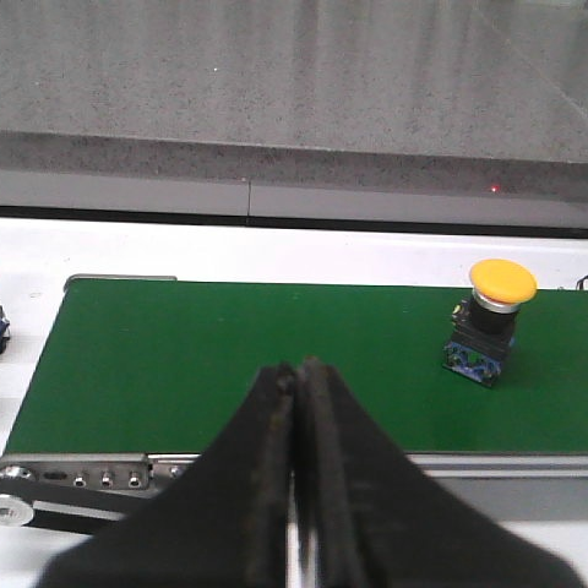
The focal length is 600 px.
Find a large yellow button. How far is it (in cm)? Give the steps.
Position in the image: (504, 281)
Opposite edges: (472, 281), (535, 281)
Span in the image = 535 - 472 = 63 px
Actual span ≈ 3.8 cm
Depth = focal length · actual span / span in the image = 600 · 3.8 / 63 = 36.2 cm
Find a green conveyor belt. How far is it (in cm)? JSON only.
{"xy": [146, 366], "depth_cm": 37.8}
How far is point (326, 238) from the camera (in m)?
0.624
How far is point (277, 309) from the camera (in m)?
0.429
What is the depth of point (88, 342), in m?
0.390
